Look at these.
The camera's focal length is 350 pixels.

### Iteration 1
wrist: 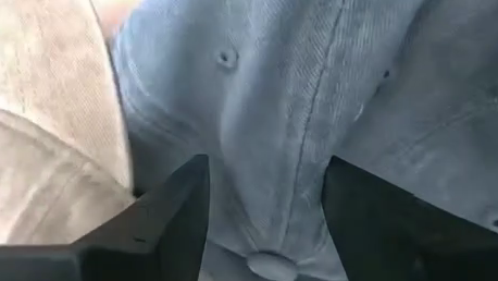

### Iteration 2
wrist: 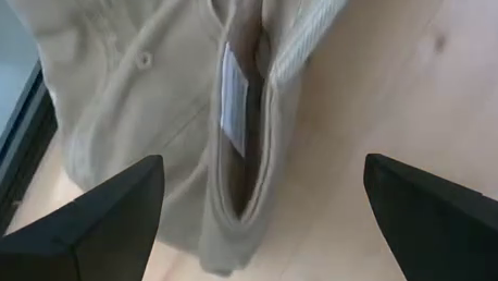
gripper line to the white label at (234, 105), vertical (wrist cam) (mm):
16 up
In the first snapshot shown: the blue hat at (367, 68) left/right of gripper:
right
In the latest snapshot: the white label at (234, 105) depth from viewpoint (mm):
113
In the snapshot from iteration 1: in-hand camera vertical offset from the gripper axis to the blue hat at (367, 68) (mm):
32 up
